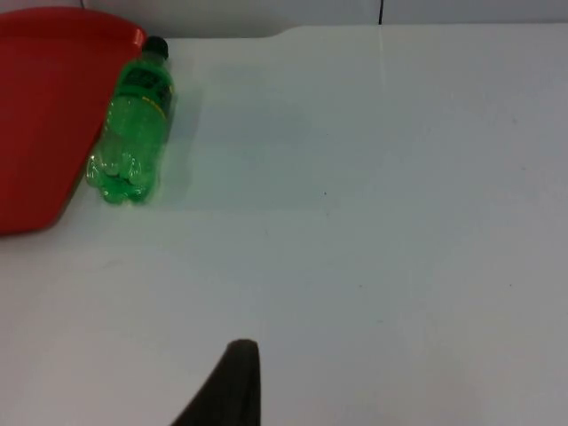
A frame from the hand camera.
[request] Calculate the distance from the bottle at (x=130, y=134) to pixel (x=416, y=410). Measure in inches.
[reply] 14.0 inches or so.
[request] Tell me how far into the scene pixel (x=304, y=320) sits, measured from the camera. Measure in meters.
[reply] Somewhere near 0.442 meters.
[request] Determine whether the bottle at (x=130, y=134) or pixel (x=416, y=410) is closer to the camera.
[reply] The nearer one is pixel (x=416, y=410).
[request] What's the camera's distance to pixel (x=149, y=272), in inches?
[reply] 18.9 inches from the camera.
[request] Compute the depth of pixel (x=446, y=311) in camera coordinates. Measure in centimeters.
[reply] It's roughly 44.4 centimeters from the lens.
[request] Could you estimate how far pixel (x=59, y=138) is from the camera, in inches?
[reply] It's 23.6 inches away.
